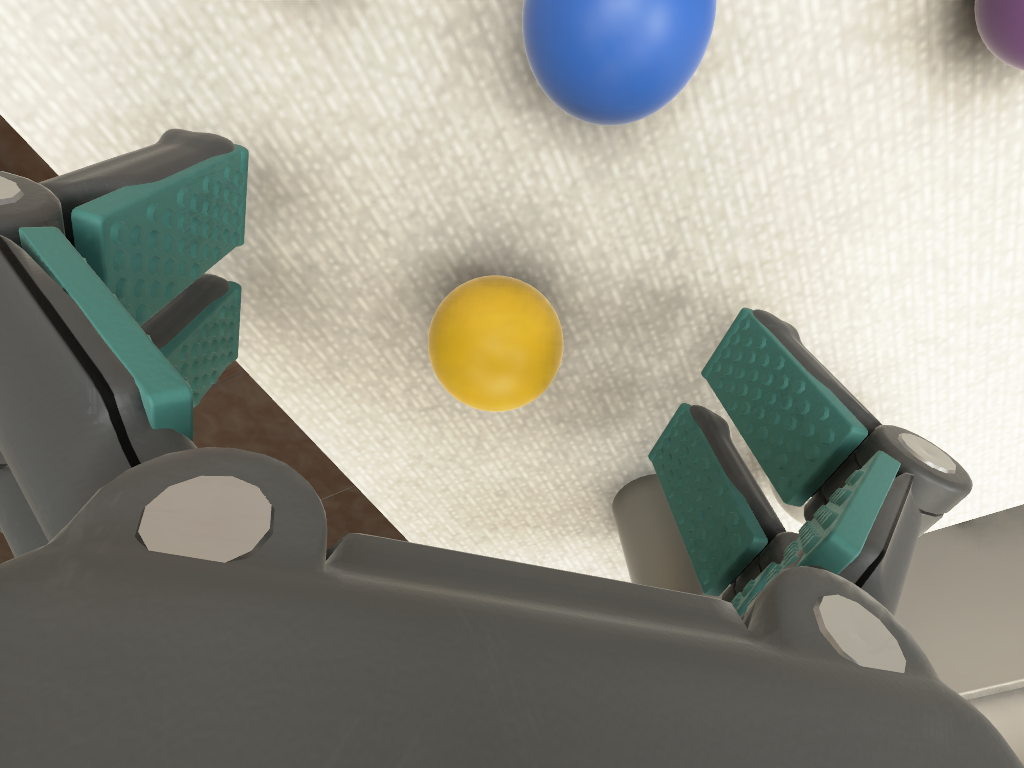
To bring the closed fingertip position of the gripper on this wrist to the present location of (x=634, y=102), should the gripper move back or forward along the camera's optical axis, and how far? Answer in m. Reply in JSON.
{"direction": "back", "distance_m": 0.037}

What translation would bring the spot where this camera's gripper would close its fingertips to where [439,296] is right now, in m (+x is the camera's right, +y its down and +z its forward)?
(-0.014, -0.011, 0.014)

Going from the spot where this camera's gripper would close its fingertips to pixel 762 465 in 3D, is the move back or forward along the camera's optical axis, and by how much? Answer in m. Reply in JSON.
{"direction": "back", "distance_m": 0.020}

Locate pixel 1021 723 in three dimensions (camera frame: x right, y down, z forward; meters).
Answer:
(0.391, 0.261, 0.405)

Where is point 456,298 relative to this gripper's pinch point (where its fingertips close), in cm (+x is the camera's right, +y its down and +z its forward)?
(-0.7, -0.7, -0.6)

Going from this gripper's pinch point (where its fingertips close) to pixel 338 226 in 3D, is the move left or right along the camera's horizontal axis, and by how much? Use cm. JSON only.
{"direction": "left", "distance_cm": 3.7}

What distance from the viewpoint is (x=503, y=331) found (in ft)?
0.380

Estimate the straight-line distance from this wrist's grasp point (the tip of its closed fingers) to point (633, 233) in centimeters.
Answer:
4.5

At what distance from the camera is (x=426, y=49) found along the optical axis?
4.33 inches

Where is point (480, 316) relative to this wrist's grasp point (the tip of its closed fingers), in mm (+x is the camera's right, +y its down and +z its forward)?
(-1, -2, -12)

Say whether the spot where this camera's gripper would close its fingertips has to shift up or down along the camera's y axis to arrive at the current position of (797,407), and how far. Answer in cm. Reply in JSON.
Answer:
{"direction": "down", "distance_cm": 1.7}

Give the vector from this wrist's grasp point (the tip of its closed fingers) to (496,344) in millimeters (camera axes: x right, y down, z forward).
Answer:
(3, 4, -13)

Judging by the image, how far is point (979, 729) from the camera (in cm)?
4.2

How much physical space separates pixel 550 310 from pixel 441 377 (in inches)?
1.20

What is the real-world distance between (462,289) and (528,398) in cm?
3.0

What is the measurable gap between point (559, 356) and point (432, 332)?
0.031 m

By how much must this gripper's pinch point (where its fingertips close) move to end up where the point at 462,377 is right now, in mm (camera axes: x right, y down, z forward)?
(-5, 11, -9)

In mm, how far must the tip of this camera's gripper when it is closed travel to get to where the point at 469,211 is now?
30

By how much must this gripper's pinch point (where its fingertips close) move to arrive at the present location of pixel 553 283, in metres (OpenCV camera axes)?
(0.017, -0.014, 0.013)

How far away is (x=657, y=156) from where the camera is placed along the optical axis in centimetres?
12.4
